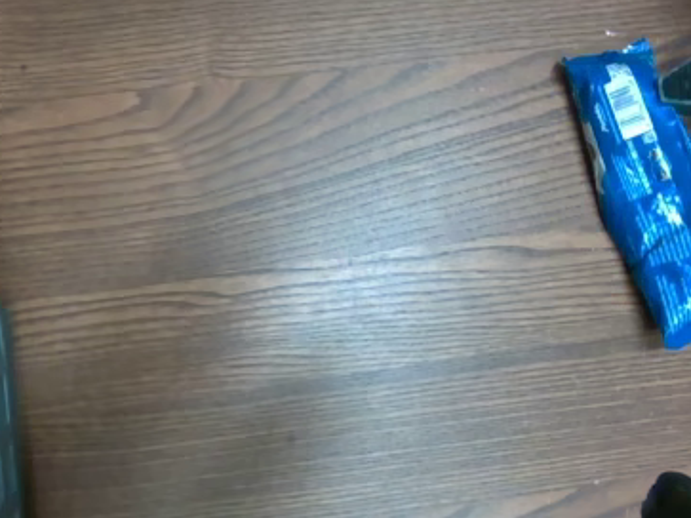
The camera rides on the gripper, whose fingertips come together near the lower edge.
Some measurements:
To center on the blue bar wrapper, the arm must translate right.
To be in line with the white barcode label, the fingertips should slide 20.1 cm right.
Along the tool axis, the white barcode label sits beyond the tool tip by 31.7 cm.
